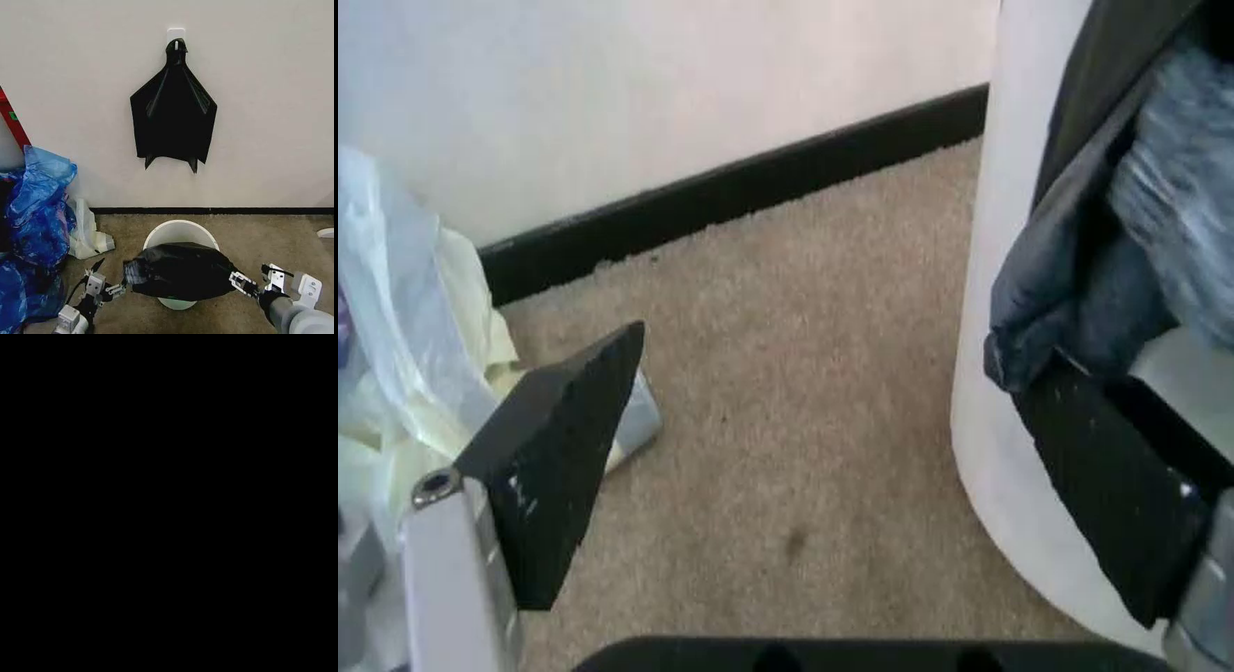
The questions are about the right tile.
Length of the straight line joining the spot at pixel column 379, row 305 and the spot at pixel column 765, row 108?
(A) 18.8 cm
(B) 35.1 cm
(B)
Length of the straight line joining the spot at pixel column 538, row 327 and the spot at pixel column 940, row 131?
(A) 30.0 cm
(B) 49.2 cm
(B)
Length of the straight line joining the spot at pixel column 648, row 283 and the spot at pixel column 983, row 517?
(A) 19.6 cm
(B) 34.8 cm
(B)
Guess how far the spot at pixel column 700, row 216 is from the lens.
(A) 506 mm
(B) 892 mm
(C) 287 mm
(A)
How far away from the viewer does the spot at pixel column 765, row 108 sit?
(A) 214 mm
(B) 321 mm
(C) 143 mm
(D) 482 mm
(D)
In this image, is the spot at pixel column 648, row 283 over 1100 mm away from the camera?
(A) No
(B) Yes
(A)
